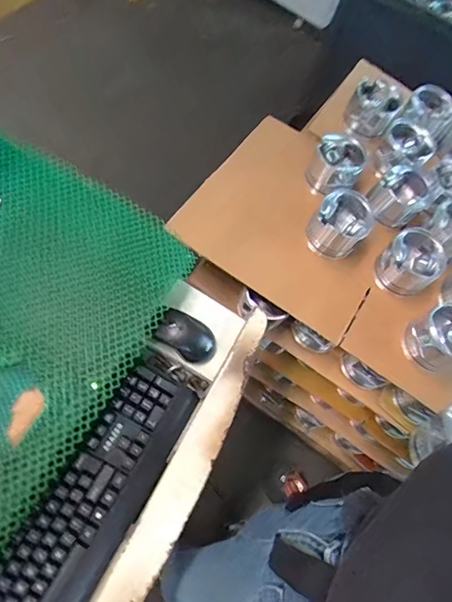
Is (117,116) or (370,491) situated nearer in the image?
(370,491)

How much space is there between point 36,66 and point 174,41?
2.527ft

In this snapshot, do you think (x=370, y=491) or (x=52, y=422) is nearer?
(x=370, y=491)

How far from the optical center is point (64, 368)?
0.56 m

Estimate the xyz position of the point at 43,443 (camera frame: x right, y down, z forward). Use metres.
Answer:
(-0.220, 0.171, 0.529)

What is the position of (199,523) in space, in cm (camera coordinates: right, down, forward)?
(-7.3, 62.2, 123.2)

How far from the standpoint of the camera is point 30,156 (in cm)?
67.7

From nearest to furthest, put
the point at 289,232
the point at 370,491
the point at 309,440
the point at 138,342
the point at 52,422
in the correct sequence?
the point at 370,491 → the point at 52,422 → the point at 138,342 → the point at 289,232 → the point at 309,440

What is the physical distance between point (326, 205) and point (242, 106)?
0.83 metres

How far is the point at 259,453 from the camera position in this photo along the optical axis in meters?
1.31

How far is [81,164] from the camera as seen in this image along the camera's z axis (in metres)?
2.26

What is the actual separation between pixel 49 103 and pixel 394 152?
1716 mm

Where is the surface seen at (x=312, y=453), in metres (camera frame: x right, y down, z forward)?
(0.262, 0.460, 1.330)

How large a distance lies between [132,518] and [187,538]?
690 millimetres

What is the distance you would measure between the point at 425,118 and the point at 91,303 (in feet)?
2.96

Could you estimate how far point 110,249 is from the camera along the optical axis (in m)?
0.65

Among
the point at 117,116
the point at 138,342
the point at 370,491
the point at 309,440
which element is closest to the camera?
the point at 370,491

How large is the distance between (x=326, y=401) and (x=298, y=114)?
0.96 m

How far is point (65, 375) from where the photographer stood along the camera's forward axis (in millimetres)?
561

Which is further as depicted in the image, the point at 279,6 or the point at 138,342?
the point at 279,6

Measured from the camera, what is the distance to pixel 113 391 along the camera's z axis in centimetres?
57.8

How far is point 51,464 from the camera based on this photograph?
1.731ft

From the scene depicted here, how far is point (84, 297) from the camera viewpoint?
609 mm
